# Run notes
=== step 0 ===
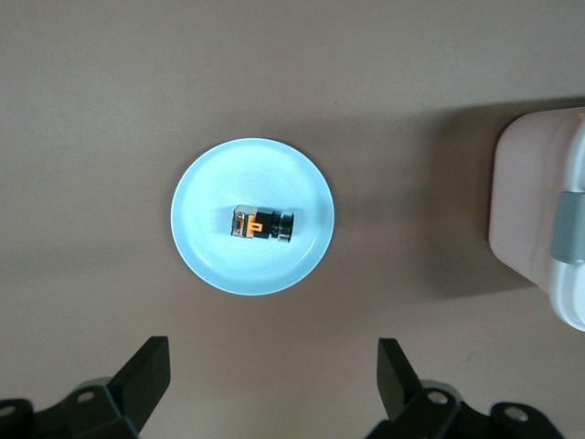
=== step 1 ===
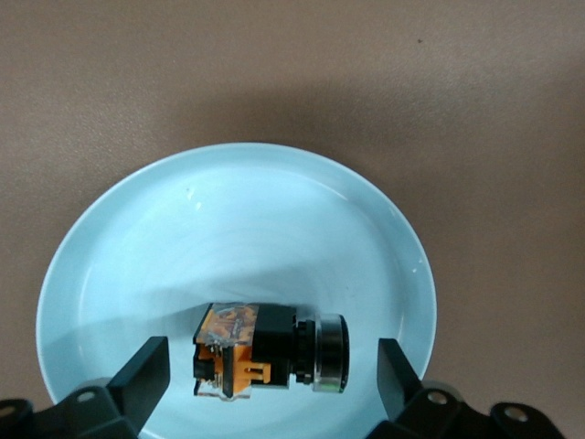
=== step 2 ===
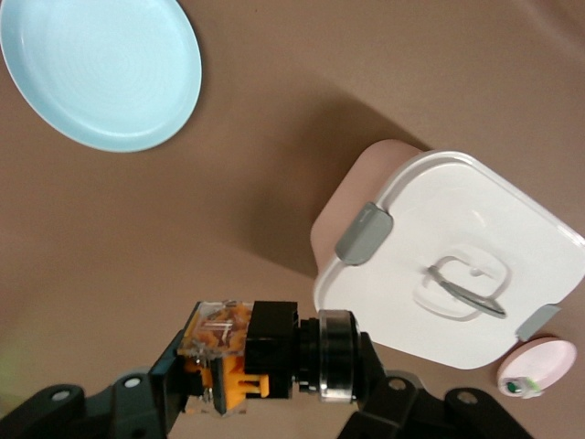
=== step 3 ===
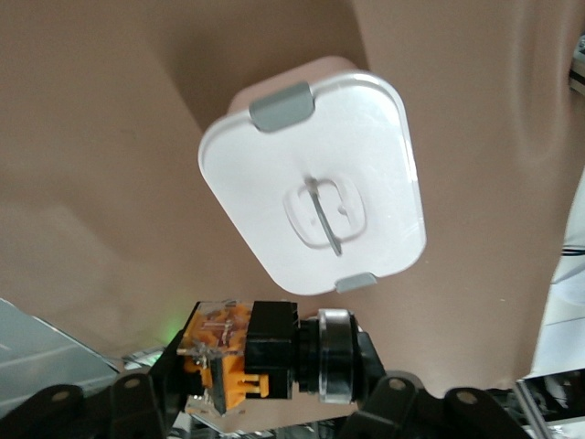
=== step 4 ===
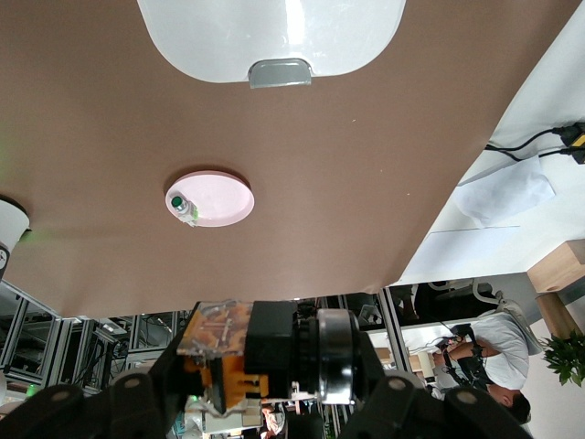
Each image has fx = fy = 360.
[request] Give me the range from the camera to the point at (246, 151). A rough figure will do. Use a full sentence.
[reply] In this image, the depth of the point at (246, 151) is roughly 66 cm.
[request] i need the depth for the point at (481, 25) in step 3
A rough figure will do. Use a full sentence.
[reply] The camera is separated from the point at (481, 25) in step 3 by 46 cm.
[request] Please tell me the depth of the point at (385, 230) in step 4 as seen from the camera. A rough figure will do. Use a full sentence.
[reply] By my estimate, the point at (385, 230) in step 4 is 98 cm from the camera.
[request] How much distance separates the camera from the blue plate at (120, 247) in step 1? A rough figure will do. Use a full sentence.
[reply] Measured from the camera, the blue plate at (120, 247) in step 1 is 16 cm away.
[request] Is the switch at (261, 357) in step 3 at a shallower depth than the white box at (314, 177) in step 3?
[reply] yes
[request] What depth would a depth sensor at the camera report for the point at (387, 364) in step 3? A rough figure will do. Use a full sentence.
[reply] The z-distance from the camera to the point at (387, 364) in step 3 is 111 cm.
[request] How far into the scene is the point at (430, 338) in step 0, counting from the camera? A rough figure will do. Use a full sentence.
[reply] The image puts the point at (430, 338) in step 0 at a depth of 51 cm.
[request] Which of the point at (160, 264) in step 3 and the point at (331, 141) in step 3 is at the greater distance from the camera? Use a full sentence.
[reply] For the point at (160, 264) in step 3 versus the point at (331, 141) in step 3, the deeper object is the point at (160, 264) in step 3.
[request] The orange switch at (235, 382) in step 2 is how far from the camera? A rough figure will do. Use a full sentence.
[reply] The orange switch at (235, 382) in step 2 is at a depth of 12 cm.
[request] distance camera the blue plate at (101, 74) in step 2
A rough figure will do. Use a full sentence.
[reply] From where the picture was taken, the blue plate at (101, 74) in step 2 is about 37 cm away.
